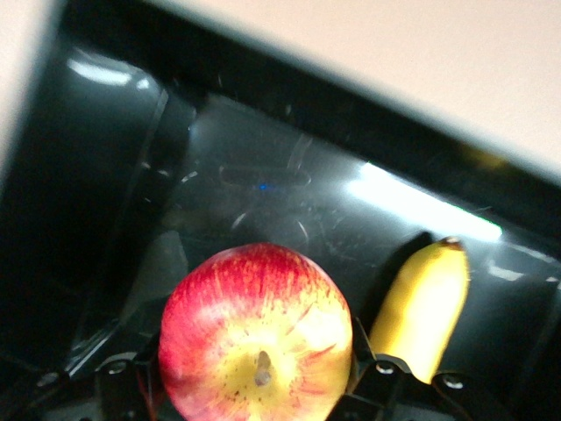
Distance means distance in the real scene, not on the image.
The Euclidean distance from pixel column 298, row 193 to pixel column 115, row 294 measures 5 inches.
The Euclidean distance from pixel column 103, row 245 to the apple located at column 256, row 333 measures 6 inches.
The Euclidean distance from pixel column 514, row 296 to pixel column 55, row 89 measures 11 inches.
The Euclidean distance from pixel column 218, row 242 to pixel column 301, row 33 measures 6 inches.
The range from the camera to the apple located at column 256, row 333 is 4 inches.
